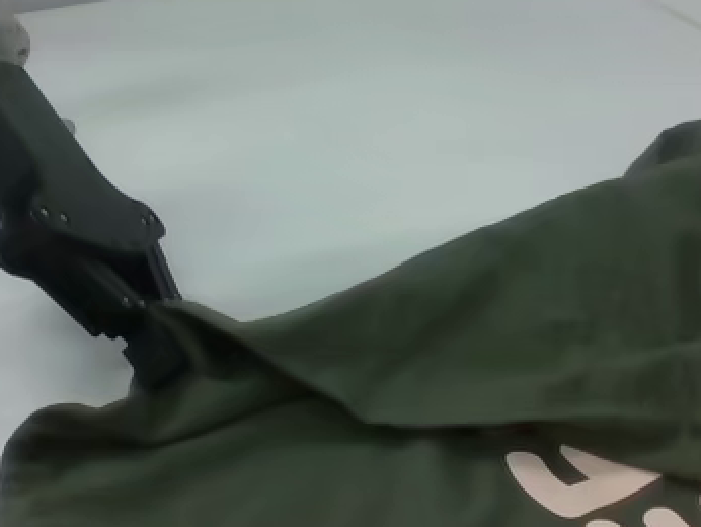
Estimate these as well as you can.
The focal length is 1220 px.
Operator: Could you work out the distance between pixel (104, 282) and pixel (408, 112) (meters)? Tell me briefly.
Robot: 0.279 meters
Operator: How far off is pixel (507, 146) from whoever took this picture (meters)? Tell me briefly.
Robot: 0.643 meters or so.
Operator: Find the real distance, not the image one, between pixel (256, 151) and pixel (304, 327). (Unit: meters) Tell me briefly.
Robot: Straight line: 0.209 meters.
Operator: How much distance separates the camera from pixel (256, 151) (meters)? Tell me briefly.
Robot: Pixel (256, 151) sits about 0.648 meters away.
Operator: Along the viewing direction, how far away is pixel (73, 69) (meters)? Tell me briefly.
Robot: Somewhere near 0.749 meters.
